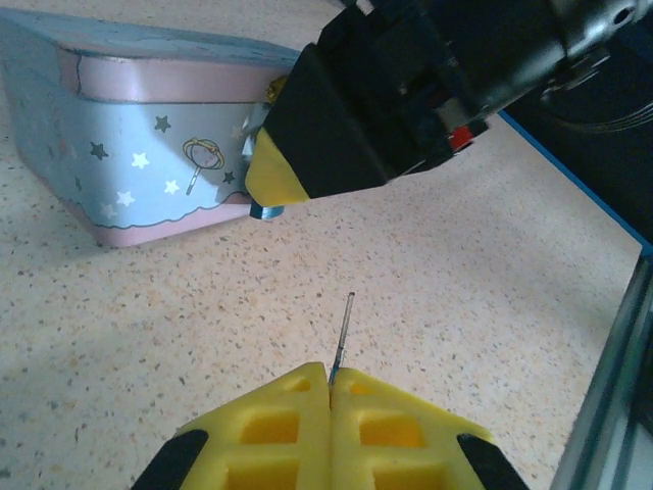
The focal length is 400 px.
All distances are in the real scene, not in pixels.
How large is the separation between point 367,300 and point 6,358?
206mm

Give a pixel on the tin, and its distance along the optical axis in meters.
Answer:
[133, 153], 0.155 meters

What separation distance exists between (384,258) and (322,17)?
0.442 m

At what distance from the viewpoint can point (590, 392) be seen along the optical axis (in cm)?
33.2

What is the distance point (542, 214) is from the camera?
50.0cm

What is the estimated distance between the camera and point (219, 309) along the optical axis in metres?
0.233

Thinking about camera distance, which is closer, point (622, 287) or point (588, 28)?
point (588, 28)

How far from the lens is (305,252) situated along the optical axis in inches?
11.40

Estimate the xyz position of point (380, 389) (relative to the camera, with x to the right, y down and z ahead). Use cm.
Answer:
(1.1, 2.9, 7.8)

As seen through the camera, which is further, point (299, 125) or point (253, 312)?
point (253, 312)

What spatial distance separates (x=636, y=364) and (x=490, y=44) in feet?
1.325

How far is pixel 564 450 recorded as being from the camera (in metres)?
0.280

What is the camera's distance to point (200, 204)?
190 millimetres

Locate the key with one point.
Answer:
(343,335)

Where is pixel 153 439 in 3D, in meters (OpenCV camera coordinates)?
(-0.079, 0.089, 0.180)

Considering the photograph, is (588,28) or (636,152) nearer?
(588,28)

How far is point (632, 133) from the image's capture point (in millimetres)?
600

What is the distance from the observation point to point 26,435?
0.531 ft

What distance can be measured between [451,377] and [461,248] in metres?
0.141
